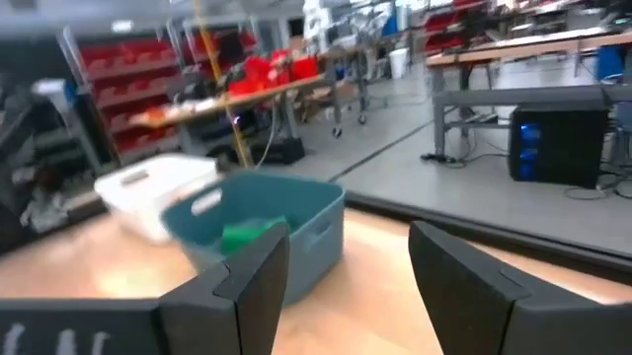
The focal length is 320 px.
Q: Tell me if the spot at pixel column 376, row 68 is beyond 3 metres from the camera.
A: Yes.
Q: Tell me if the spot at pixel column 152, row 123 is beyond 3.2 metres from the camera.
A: No.
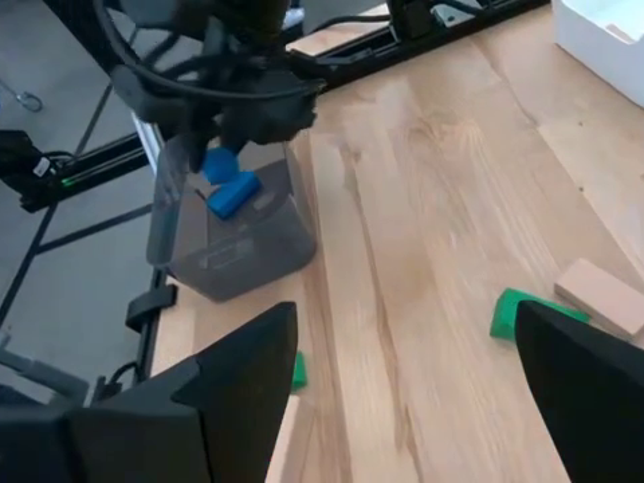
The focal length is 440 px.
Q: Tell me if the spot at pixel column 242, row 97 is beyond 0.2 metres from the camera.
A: Yes.
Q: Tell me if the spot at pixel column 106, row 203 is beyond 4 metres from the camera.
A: No.
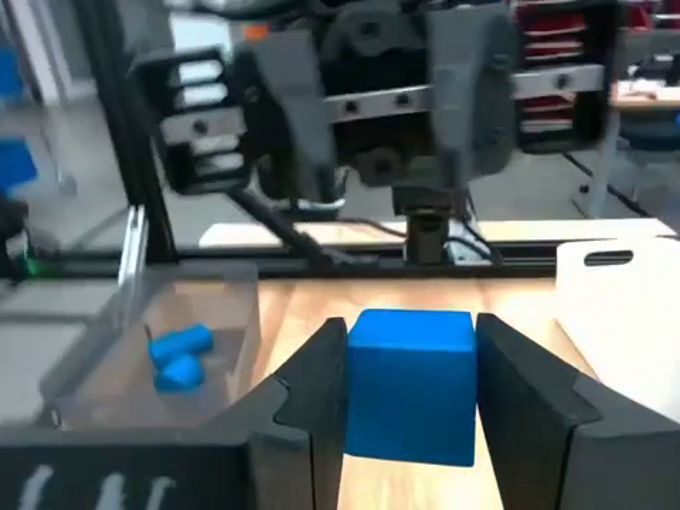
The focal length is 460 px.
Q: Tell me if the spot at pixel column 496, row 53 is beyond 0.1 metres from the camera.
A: Yes.
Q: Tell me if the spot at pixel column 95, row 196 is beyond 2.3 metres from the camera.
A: Yes.
